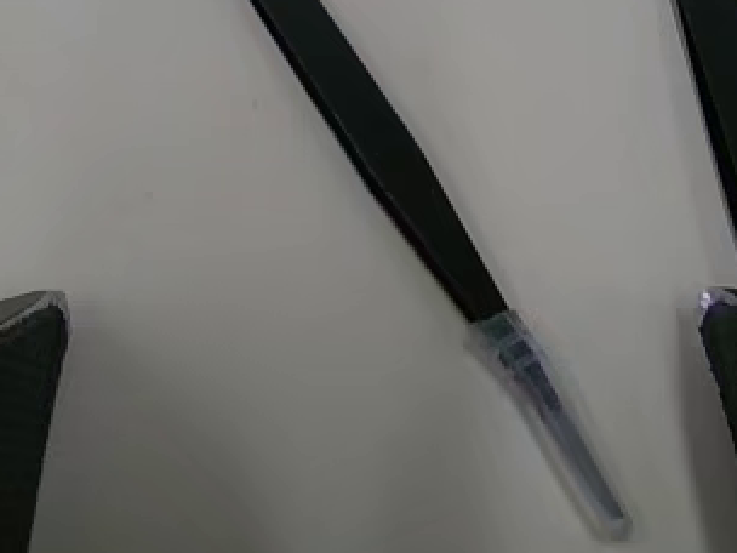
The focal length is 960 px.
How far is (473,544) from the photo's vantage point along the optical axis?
95 mm

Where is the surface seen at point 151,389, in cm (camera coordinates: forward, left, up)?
(9.9, 2.3, -1.2)

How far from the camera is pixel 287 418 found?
0.099 meters

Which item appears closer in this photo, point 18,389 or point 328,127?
point 18,389

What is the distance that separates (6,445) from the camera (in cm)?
7.9

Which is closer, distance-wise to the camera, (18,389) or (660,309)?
(18,389)

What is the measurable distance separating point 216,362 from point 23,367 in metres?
0.024

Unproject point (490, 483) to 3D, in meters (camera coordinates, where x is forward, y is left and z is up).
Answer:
(0.098, -0.012, -0.021)

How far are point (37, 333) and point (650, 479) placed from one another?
0.062 metres

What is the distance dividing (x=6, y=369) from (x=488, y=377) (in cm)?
4.9

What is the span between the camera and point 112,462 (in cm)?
9.5

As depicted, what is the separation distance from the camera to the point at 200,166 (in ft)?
0.367

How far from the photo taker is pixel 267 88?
118mm

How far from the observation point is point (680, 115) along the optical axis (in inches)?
4.78

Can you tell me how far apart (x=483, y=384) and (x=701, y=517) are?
0.025m

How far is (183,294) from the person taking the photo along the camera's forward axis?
0.342 feet

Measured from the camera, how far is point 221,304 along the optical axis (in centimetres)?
10.4

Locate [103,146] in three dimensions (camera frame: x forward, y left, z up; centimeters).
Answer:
(11.2, 3.2, 1.6)

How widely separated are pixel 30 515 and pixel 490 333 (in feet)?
0.166
